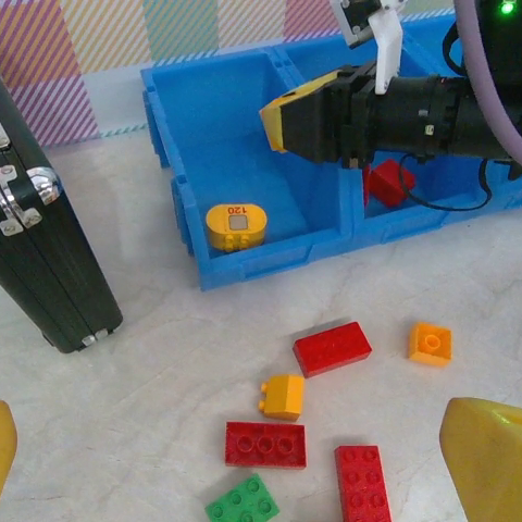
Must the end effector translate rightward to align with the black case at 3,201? nope
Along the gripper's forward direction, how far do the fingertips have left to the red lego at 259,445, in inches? 6.9 in in the pointing direction.
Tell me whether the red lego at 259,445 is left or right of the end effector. I'd say right.
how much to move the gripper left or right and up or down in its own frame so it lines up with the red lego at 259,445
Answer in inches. In the tool frame, pointing the fingers straight at the red lego at 259,445 calls for a shift of 1.1 in right and 8.3 in down.
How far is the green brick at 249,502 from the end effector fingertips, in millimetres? 271 mm, roughly.
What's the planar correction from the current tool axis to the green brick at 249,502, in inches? It's 0.8 in right and 9.1 in down in the gripper's frame.
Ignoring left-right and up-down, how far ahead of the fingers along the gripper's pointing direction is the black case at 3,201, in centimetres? I'd say 15.6 cm.
